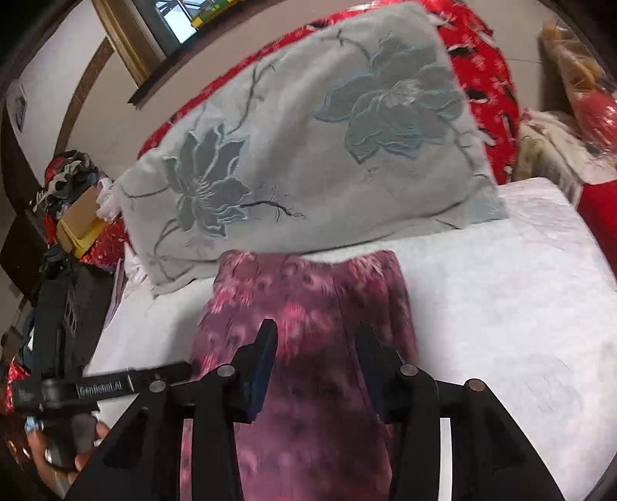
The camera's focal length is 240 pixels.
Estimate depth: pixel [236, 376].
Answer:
3.0 in.
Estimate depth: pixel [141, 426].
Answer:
1.8 in.
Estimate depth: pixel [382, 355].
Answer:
3.4 in.
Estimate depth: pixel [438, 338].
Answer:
6.4 in.
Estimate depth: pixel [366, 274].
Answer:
8.2 in.
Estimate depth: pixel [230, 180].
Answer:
10.1 in.
